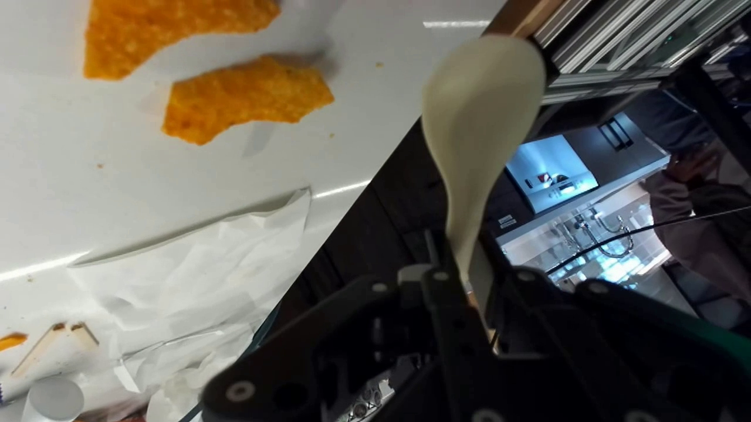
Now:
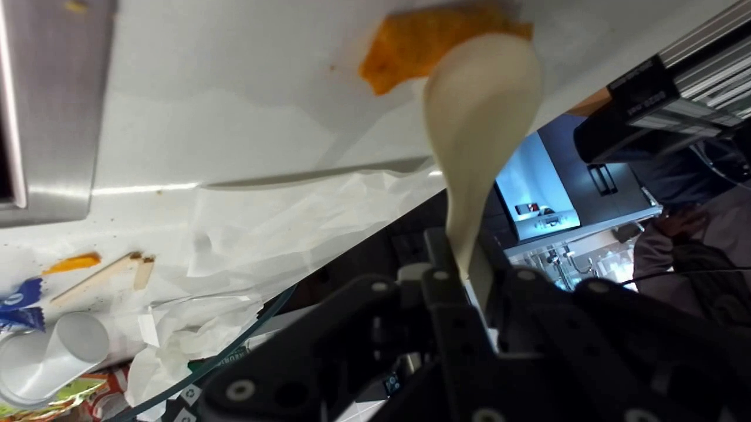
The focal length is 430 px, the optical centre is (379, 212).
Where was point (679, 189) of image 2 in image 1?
[683, 133]
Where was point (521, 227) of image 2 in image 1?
[535, 200]
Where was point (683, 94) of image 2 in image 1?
[562, 70]
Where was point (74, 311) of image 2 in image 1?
[46, 377]
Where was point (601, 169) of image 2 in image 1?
[611, 124]
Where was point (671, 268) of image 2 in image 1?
[692, 213]
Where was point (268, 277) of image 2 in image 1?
[234, 310]
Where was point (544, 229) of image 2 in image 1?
[559, 197]
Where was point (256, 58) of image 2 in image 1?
[14, 178]
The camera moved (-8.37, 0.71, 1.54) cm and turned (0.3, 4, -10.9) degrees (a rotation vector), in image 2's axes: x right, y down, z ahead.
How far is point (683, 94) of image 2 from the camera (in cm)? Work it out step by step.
Same point in image 1: (562, 70)
Lens distortion: small
Corrected for the turn = (562, 70) rotated by (-0.3, -4, 10.9) degrees = (550, 110)
Disparity in x = 550 - 683 = -133 px
Pixels from centre = 550 - 379 = 171 px
Depth = (focal length * move right - pixels from centre * move ahead) / disparity = (430 * (-8.37) - 171 * 1.54) / (-133) = (-3599.1 - 263.34) / (-133) = -3862.44 / (-133) = 29.0 cm
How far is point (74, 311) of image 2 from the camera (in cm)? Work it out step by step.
Same point in image 1: (46, 377)
Lens distortion: small
Corrected for the turn = (46, 377) rotated by (-0.3, -4, 10.9) degrees = (-33, 317)
Disparity in x = -33 - 74 = -107 px
Pixels from centre = -33 - 379 = -412 px
Depth = (focal length * move right - pixels from centre * move ahead) / disparity = (430 * (-8.37) - (-412) * 1.54) / (-107) = (-3599.1 - (-634.48)) / (-107) = -2964.62 / (-107) = 27.7 cm
